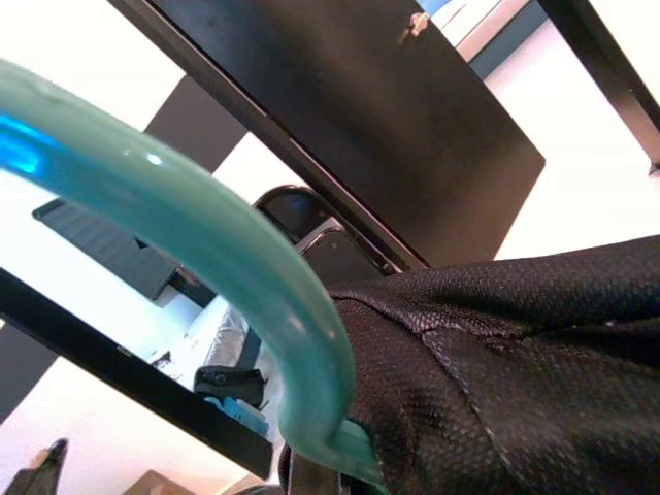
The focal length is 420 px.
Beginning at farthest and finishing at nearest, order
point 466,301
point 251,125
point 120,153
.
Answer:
point 251,125 > point 466,301 > point 120,153

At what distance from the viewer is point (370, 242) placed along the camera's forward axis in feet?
3.911

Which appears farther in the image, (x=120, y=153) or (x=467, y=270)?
(x=467, y=270)

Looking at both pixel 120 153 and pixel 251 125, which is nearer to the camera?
pixel 120 153

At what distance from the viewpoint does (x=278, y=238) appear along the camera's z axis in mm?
65

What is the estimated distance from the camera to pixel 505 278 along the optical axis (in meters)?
0.076

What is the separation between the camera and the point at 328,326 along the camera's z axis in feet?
0.229

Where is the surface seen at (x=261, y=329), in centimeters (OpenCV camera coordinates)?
(-1.1, 1.5, 6.7)

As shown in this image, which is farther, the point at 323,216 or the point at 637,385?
the point at 323,216

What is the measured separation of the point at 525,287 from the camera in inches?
2.89

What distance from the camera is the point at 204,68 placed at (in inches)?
40.88

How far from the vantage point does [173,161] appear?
5.6 centimetres

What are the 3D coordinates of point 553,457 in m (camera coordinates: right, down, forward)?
(0.038, 0.037, 0.069)

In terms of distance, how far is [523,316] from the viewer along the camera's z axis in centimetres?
7.3

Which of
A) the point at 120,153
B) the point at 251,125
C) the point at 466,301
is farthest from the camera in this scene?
the point at 251,125

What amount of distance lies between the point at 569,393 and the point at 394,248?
118.9 centimetres

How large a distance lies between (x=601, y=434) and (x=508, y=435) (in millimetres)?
17

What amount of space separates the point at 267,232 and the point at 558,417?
6.1cm

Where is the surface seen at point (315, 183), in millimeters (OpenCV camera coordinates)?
(-37, -159, 1169)

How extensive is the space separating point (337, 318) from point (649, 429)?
5.9cm

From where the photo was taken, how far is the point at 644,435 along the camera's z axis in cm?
6.9

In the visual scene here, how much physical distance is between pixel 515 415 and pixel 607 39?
1.220m

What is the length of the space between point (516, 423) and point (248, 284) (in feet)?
0.173
